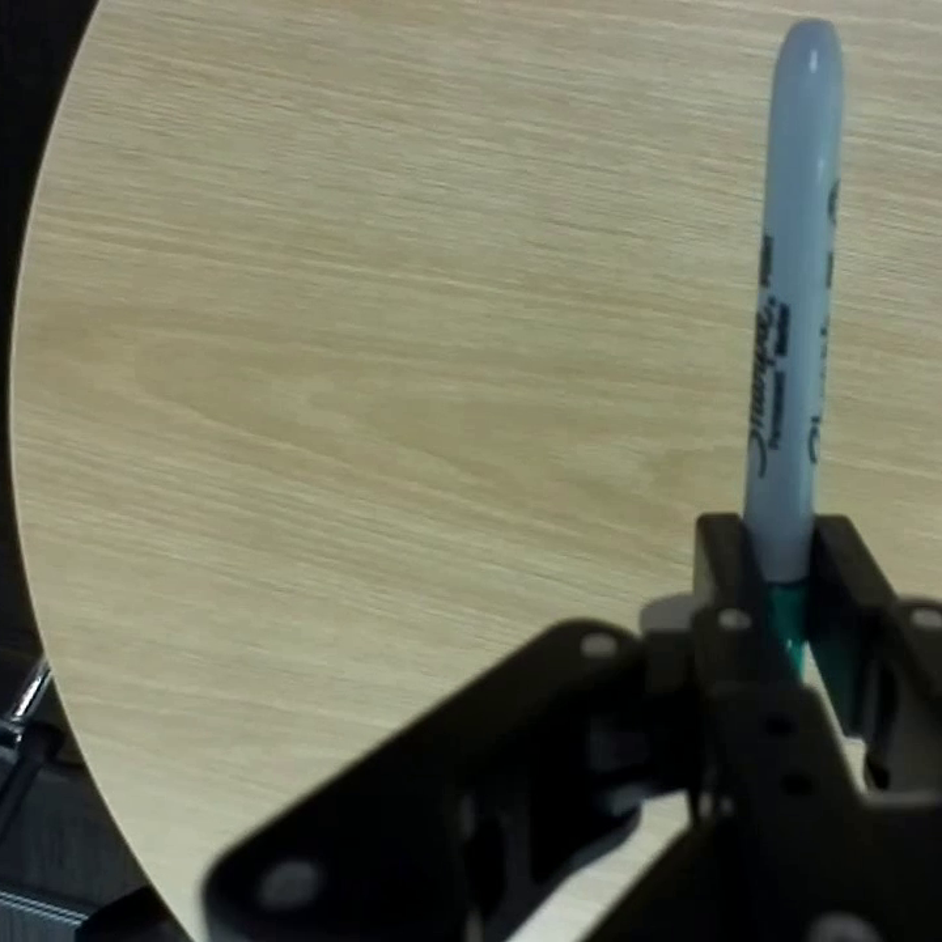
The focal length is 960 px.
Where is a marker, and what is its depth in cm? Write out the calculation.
Position in the image: (779, 514)
Edges: (753, 341), (826, 346)
Size in pixels = sqrt((826 - 753)^2 + (346 - 341)^2) = 73 px
True size ≈ 1.1 cm
Depth = focal length * true size / size in pixels = 960 * 1.1 / 73 = 14.5 cm
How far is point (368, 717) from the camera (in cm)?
46.4
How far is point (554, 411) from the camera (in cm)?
39.6
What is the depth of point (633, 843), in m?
0.467
